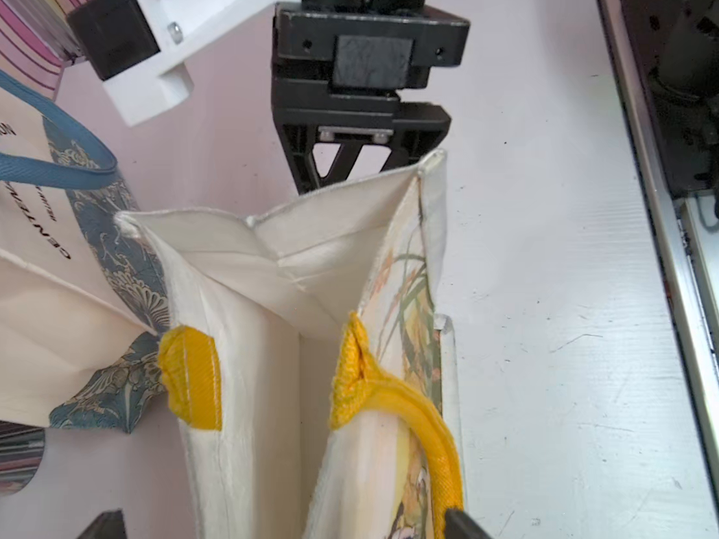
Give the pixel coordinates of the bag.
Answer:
[245,393]

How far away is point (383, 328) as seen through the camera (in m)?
0.173

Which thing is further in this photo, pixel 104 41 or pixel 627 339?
pixel 627 339

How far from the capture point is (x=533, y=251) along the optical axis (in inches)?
15.52

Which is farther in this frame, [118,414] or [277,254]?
[118,414]

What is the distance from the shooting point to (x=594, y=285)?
1.236 feet

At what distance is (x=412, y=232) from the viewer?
19.4 cm

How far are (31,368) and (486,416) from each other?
340 mm

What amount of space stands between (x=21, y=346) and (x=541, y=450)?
37.2 centimetres

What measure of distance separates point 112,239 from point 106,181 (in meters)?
0.115

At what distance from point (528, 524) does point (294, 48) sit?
12.72 inches

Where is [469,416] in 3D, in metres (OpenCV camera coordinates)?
(0.081, 0.107, 0.354)

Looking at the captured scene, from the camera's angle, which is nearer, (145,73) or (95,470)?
(145,73)

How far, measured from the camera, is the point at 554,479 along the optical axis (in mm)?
331

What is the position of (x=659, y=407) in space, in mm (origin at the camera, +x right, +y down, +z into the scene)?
(201, 90, 340)

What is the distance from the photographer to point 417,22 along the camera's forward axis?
0.550ft

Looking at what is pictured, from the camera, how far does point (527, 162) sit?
1.394 ft

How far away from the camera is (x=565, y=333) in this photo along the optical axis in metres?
0.367
